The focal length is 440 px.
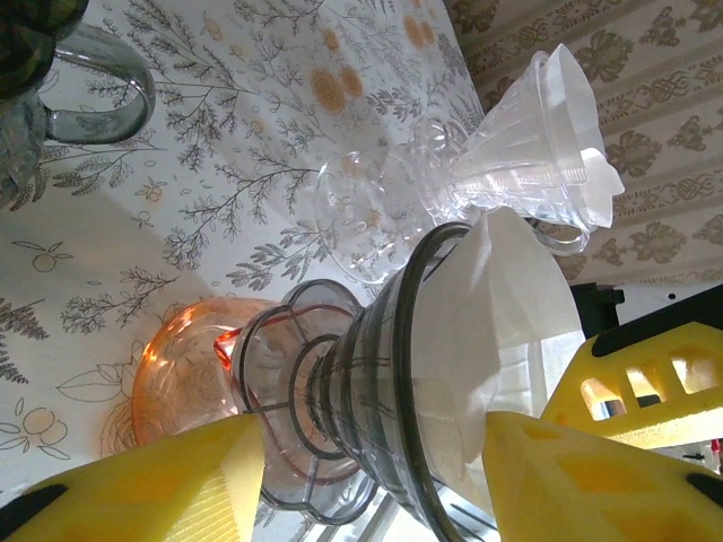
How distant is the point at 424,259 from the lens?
4.67 inches

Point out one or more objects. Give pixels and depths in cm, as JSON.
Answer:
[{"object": "white coffee filter", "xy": [497, 305], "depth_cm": 11.1}, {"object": "smoky grey ribbed dripper", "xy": [350, 384], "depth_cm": 13.0}, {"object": "grey mug handle", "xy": [102, 85], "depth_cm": 22.6}]

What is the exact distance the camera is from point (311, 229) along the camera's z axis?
0.32 meters

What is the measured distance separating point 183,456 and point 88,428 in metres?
0.16

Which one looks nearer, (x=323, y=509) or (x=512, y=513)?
(x=512, y=513)

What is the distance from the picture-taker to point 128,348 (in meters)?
0.21

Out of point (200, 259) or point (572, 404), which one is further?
point (200, 259)

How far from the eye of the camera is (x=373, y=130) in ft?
1.36

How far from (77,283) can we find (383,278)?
0.23 metres

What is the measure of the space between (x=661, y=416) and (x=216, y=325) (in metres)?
0.21

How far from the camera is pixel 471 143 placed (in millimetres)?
262

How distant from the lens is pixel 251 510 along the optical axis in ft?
0.28

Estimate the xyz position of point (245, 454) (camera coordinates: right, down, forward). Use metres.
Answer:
(-0.022, 0.034, 0.081)

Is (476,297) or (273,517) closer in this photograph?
(476,297)

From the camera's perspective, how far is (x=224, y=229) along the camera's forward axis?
266mm

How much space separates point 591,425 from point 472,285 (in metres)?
0.05

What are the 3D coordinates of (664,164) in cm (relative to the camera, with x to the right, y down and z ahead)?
(42.1, -15.1, 61.2)

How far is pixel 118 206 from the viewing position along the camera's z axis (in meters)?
0.22
